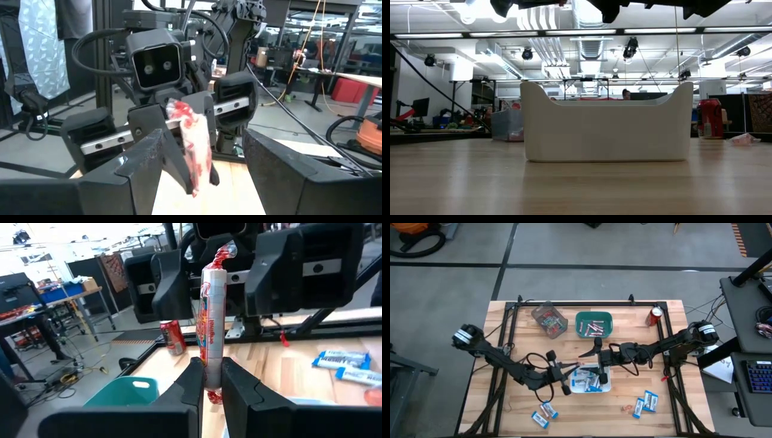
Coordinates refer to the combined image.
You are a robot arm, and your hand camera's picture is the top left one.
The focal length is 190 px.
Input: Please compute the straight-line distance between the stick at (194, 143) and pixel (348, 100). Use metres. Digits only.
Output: 5.37
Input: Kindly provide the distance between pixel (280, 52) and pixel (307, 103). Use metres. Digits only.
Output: 1.38
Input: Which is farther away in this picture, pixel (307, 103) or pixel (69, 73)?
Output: pixel (307, 103)
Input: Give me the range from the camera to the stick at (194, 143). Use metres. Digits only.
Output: 0.14
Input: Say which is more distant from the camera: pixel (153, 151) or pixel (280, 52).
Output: pixel (280, 52)
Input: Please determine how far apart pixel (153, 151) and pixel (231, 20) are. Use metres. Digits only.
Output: 0.36
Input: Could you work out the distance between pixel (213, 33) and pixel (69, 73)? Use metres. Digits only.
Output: 3.20
